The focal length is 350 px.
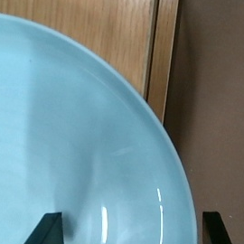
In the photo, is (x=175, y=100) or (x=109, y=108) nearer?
(x=109, y=108)

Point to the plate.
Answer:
[0,170]

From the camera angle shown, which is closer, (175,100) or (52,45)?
(52,45)

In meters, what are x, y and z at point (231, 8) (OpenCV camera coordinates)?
(0.093, -0.096, 0.284)

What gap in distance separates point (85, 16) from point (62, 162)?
0.060 m

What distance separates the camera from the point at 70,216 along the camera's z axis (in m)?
0.153

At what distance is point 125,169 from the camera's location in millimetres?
144

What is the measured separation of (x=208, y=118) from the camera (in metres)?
0.307

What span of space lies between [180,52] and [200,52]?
17 millimetres

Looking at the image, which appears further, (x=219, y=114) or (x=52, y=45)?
(x=219, y=114)

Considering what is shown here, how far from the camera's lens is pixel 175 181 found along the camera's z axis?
137 mm

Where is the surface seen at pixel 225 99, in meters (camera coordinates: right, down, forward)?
(0.091, -0.020, 0.300)

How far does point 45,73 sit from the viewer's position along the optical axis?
0.141m

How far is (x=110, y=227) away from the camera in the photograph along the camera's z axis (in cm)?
15.0

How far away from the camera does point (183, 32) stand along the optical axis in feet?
0.966

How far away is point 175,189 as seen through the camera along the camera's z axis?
0.453 feet

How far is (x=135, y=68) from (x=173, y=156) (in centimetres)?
3.8

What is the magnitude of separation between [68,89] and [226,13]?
19.8 centimetres
